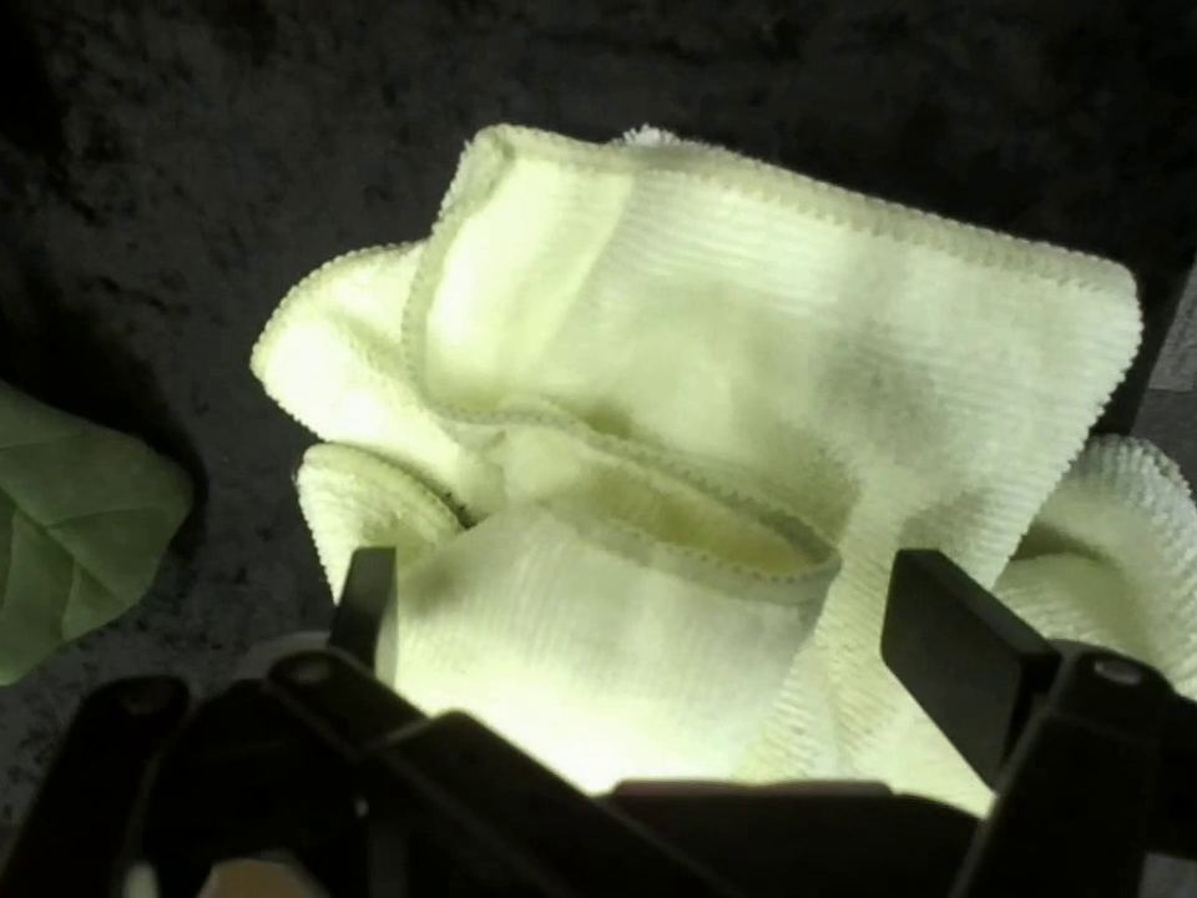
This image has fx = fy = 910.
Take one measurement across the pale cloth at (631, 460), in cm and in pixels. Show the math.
Actual size ≈ 17.7 cm
Edges: (318, 443), (1189, 492)
Size in pixels = sqrt((1189 - 318)^2 + (492 - 443)^2) = 872 px
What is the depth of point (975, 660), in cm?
13.2
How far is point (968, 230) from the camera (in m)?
0.150
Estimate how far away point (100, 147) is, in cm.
19.7
